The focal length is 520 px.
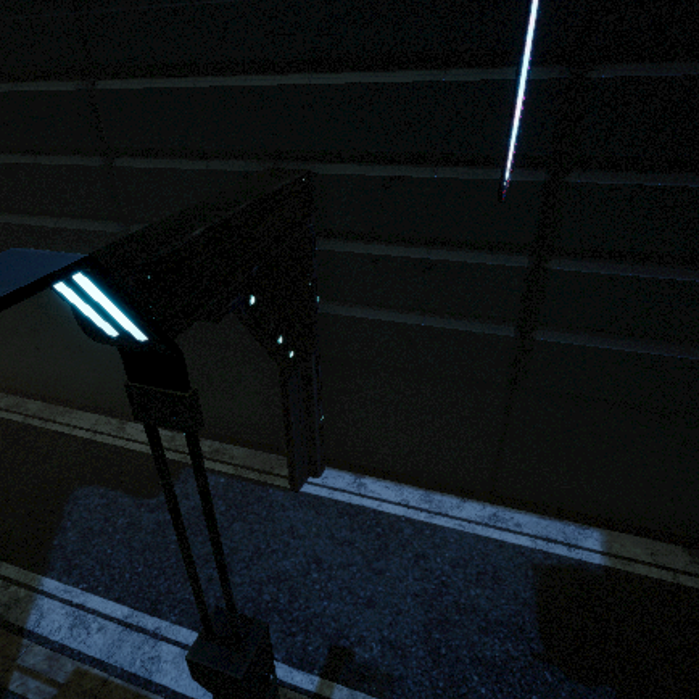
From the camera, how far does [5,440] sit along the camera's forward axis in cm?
967

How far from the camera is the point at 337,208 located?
6718mm

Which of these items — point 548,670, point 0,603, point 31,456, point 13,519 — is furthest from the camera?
point 31,456

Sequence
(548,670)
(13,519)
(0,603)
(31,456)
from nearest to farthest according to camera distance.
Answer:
1. (548,670)
2. (0,603)
3. (13,519)
4. (31,456)

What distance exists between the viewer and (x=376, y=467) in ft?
29.5

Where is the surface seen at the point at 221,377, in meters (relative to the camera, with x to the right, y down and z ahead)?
(-2.28, 0.52, 9.02)

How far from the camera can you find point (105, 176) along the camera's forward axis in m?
7.61

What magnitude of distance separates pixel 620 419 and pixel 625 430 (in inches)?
7.7

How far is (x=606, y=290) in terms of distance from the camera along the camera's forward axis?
6.20m

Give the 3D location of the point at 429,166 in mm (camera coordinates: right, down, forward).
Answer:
(908, -2088, 6273)

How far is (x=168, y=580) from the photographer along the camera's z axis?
6.92 meters

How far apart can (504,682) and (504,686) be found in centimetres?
6

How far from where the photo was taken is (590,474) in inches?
301

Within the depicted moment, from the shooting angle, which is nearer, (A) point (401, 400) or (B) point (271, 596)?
(B) point (271, 596)

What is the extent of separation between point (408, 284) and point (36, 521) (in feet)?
22.8

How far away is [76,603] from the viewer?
6.59m

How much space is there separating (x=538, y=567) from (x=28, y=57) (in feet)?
33.0

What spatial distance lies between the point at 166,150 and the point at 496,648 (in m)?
7.74

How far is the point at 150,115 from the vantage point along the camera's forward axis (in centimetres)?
690

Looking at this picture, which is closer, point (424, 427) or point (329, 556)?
point (329, 556)

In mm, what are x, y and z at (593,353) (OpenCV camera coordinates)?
(2993, 78, 6577)

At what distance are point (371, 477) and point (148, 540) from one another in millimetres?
3752

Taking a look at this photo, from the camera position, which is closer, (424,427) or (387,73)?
(387,73)
